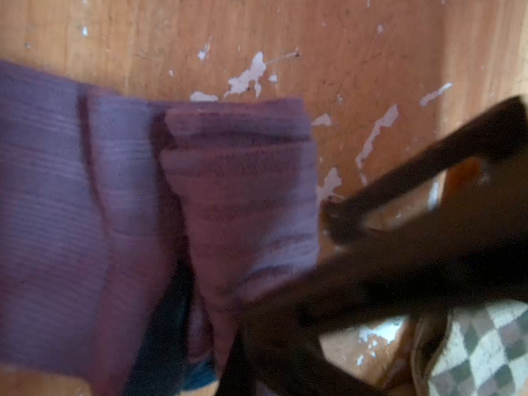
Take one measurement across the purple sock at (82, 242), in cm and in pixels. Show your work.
True span: about 9.8 cm
Edges: (59, 373), (109, 92)
Apparent span = sqrt((109 - 59)^2 + (373 - 92)^2) = 285 px
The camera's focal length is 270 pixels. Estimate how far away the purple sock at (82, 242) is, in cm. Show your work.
Depth = focal length * true span / apparent span = 270 * 9.8 / 285 = 9.3 cm
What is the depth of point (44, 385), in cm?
10.0
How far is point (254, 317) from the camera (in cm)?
6.8
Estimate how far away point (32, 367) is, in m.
0.097
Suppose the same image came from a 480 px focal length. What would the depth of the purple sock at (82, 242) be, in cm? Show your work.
Depth = focal length * true span / apparent span = 480 * 9.8 / 285 = 16.5 cm
